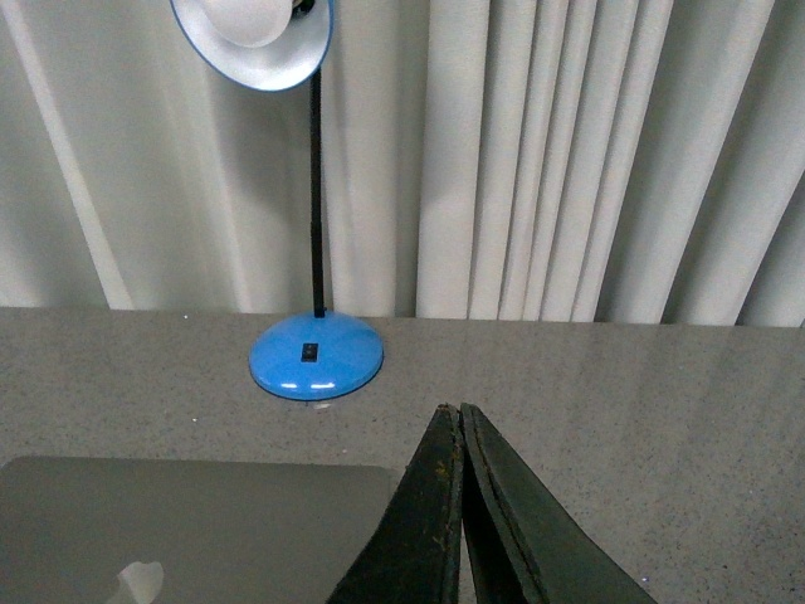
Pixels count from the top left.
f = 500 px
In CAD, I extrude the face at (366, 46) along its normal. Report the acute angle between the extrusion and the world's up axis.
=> roughly 90 degrees
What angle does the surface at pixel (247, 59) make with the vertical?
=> roughly 5 degrees
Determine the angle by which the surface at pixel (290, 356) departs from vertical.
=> roughly 73 degrees
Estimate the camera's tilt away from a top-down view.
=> roughly 61 degrees
